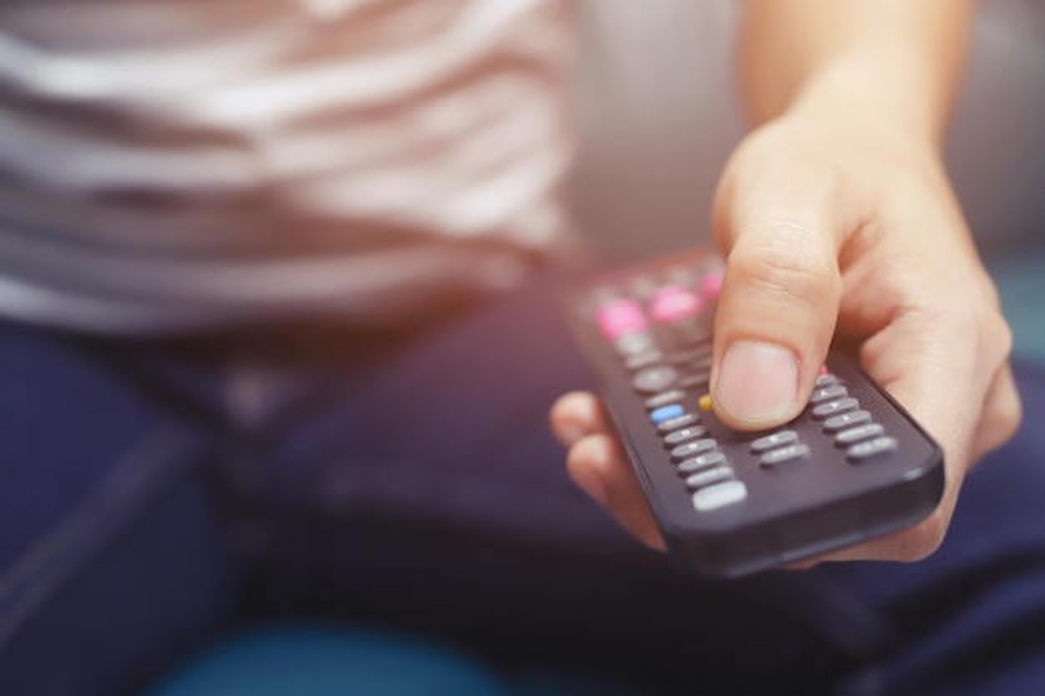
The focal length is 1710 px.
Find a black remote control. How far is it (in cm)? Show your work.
Position in the image: (725, 464)
Edges: (568, 307), (892, 531)
Size in pixels = sqrt((892 - 568)**2 + (531 - 307)**2) = 394 px
Physical size ~ 7.0 cm
Distance from the camera = focal length * physical size / size in pixels = 1710 * 7.0 / 394 = 30.4 cm
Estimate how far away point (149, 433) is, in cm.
43.3
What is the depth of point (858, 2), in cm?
41.1
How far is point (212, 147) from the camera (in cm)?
43.2
